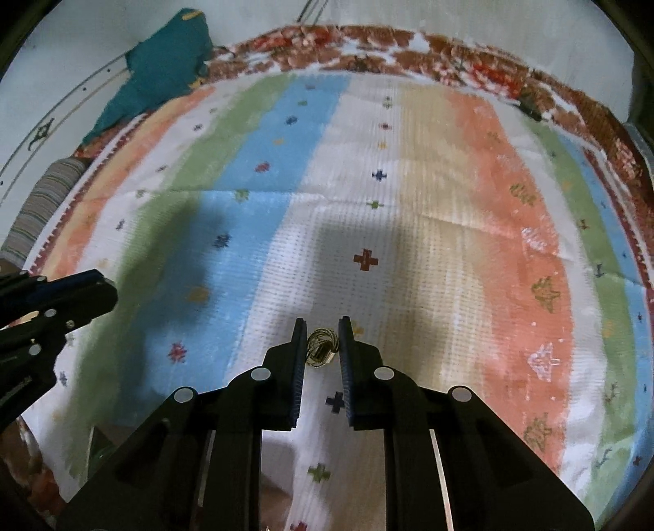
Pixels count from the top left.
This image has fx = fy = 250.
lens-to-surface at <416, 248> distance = 20.8 centimeters
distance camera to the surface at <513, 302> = 17.9 centimeters
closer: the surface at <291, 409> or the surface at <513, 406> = the surface at <291, 409>
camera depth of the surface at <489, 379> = 15.3 centimeters
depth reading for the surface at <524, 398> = 13.9 centimeters
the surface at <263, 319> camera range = 19.3 centimeters
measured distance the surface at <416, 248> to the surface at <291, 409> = 17.6 centimeters
